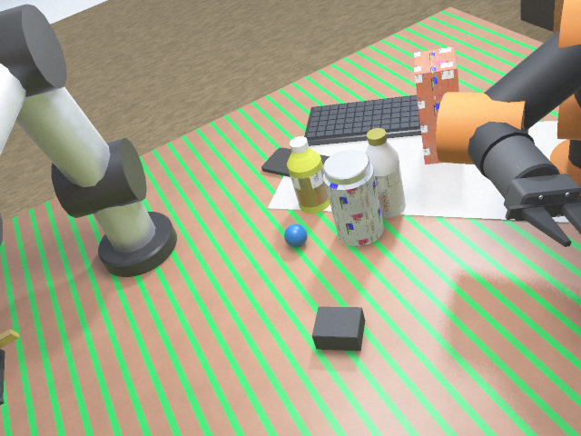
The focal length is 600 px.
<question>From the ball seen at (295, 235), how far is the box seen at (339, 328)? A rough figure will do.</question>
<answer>21 centimetres.</answer>
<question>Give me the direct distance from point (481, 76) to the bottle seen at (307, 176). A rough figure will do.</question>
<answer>51 centimetres.</answer>
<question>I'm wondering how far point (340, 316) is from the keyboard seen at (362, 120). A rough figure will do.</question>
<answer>52 centimetres.</answer>
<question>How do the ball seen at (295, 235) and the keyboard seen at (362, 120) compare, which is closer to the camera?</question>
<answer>The ball.</answer>
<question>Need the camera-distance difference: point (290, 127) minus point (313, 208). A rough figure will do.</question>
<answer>24 centimetres.</answer>
